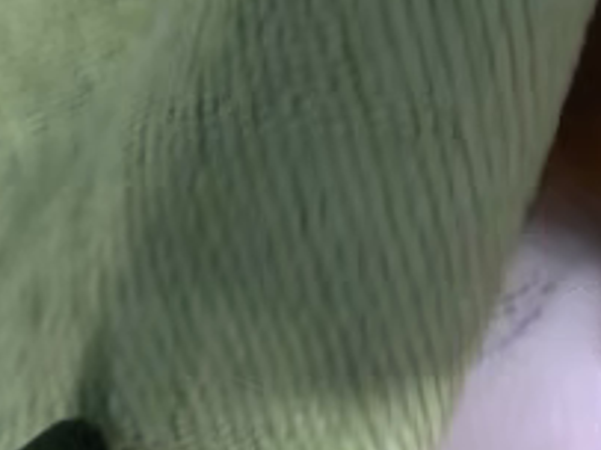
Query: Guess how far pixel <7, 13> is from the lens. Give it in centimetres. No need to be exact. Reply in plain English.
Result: The distance from the camera to pixel <7, 13> is 11 cm.
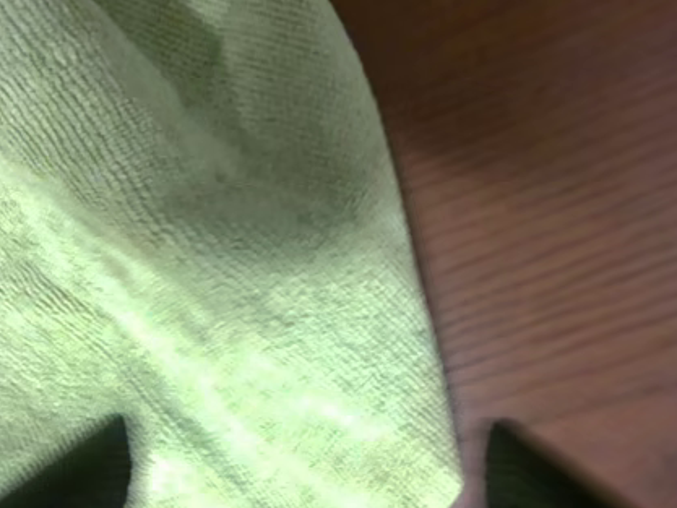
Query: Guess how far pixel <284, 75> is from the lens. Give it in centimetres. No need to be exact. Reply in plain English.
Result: The distance from the camera to pixel <284, 75> is 15 cm.
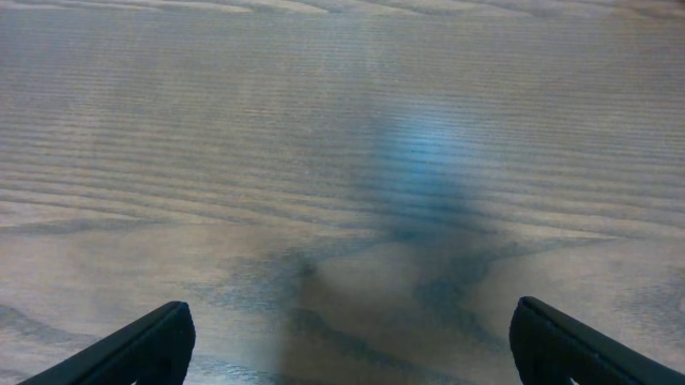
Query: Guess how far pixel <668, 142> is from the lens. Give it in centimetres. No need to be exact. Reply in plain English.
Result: The distance from the camera to pixel <668, 142> is 21 cm.
